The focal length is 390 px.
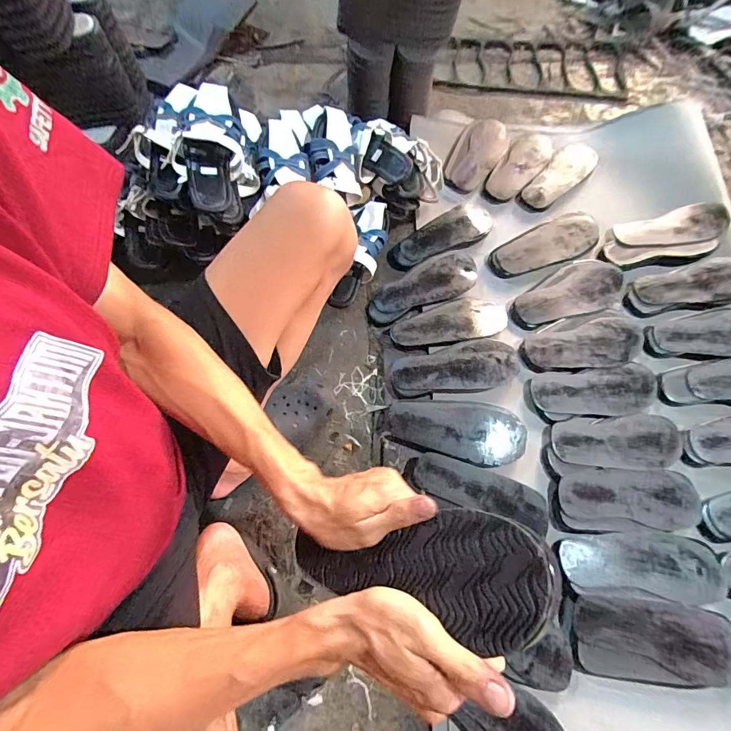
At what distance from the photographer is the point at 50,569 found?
0.882 ft

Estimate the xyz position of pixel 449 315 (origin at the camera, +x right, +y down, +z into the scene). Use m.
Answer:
(0.165, -0.098, 0.777)

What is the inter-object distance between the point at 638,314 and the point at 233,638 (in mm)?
895

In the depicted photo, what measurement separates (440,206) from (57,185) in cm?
77.5

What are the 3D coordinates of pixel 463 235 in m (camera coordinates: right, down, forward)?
(0.213, -0.285, 0.862)

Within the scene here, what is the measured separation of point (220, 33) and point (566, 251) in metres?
1.14

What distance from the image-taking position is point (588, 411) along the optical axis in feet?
2.35

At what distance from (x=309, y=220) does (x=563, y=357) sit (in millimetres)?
554

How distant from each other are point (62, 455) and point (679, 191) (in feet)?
3.95

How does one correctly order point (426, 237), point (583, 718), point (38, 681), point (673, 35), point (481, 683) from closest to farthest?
point (481, 683) < point (38, 681) < point (583, 718) < point (426, 237) < point (673, 35)

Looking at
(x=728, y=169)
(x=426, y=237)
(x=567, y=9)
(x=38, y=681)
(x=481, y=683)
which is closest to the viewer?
(x=481, y=683)

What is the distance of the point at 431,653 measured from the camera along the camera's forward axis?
0.912ft

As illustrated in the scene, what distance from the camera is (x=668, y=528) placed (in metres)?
0.66

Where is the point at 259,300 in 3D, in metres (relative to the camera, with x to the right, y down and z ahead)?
(-0.128, -0.078, 0.474)

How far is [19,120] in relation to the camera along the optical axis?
0.23m

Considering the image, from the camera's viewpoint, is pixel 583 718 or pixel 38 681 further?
pixel 583 718

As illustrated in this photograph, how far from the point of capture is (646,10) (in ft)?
3.63

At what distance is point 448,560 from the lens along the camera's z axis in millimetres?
316

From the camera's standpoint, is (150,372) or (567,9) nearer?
(150,372)

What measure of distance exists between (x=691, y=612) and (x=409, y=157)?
0.93m

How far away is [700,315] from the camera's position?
31.21 inches

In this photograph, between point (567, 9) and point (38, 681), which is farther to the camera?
point (567, 9)

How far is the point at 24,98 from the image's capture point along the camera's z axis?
23.9 cm
